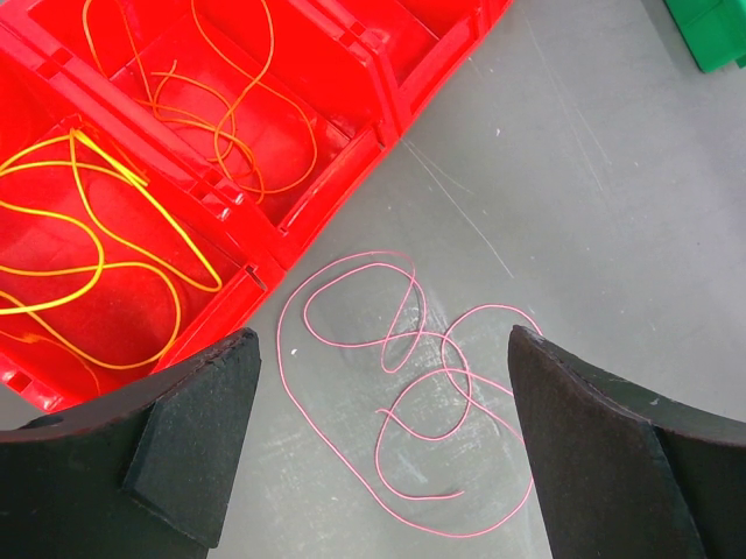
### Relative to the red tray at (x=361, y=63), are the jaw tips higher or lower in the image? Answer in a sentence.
In the image, the jaw tips appear lower than the red tray at (x=361, y=63).

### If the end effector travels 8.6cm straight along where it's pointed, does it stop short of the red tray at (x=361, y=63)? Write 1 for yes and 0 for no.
1

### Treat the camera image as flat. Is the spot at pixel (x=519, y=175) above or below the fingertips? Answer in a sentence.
In the camera image, the spot at pixel (x=519, y=175) is above the fingertips.

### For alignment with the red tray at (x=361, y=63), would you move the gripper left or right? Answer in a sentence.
To center on the red tray at (x=361, y=63), the arm must translate left.

